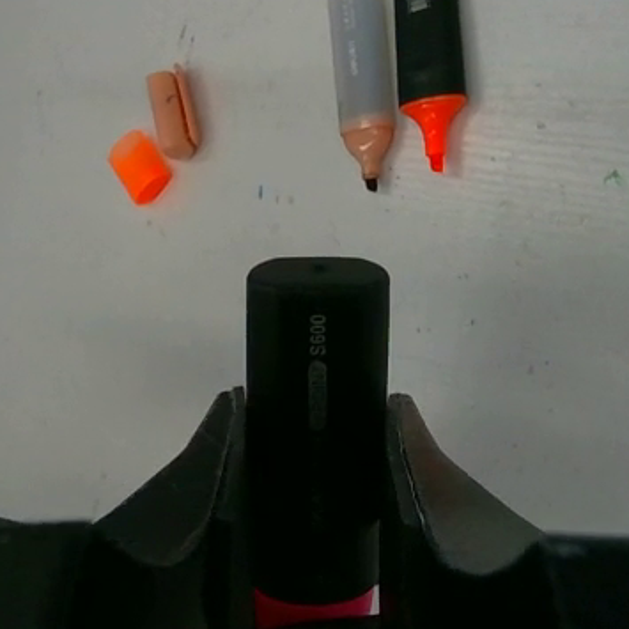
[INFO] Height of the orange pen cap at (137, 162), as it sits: 1.6 cm
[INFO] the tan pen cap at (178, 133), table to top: 2.1 cm
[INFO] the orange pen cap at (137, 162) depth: 35.6 cm
